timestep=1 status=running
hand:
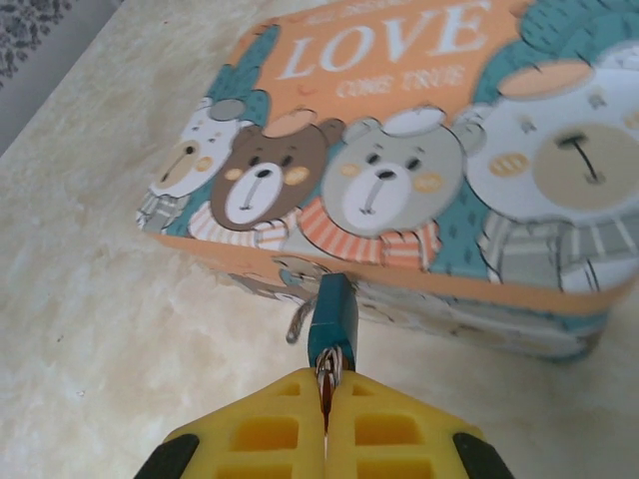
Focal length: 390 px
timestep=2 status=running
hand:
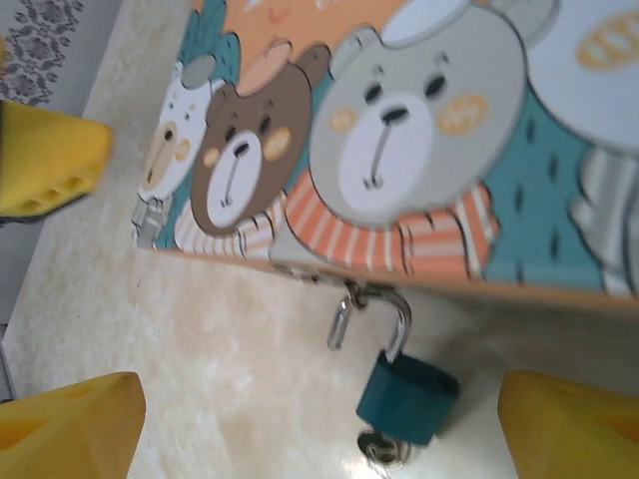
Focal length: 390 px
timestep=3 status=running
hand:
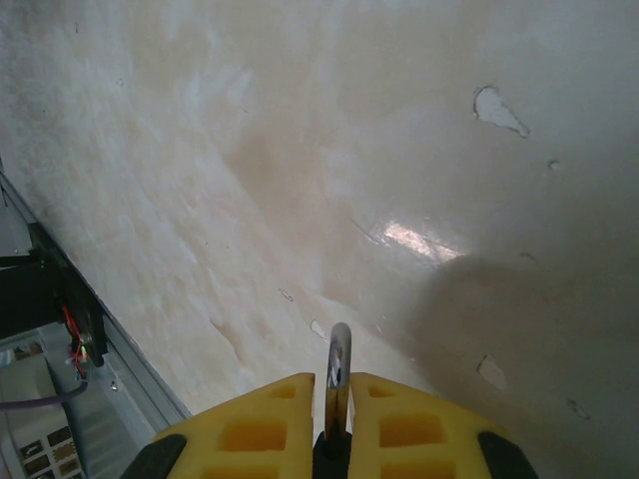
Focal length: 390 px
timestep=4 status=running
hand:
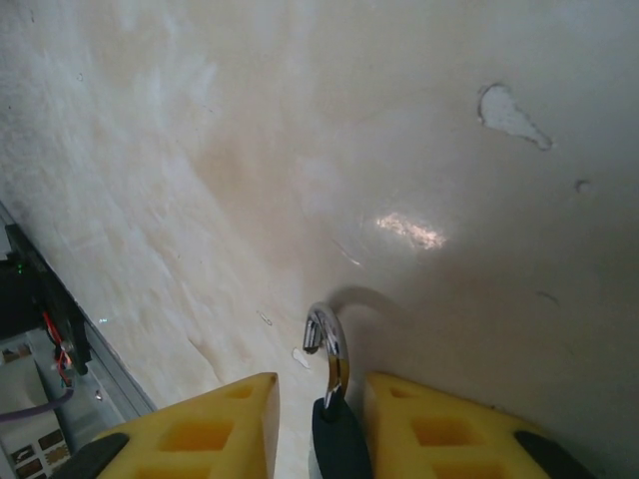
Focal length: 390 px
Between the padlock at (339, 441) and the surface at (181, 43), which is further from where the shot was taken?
the surface at (181, 43)

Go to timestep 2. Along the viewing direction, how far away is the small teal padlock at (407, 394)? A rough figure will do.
approx. 4in

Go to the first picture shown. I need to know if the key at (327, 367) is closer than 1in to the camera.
no

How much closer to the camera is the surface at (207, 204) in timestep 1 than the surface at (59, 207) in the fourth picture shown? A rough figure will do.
4in

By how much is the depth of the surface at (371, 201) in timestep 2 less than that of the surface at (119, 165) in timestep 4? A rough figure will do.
4in

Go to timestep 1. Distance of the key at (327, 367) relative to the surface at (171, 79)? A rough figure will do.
approx. 16in

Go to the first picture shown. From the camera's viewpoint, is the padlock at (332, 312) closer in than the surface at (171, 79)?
yes

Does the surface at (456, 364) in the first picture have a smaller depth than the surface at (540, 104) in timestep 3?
no

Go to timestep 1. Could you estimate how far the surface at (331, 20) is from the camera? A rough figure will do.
approx. 7in

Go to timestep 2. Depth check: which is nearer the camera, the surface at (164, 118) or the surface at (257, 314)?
the surface at (164, 118)

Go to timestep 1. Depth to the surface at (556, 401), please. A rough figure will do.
approx. 5in

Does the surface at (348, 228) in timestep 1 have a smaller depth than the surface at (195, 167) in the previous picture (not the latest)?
yes

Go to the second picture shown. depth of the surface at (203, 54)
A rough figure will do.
approx. 6in

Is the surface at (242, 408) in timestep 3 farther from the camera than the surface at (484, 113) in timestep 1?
no

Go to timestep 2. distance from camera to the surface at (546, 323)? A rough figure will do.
approx. 4in

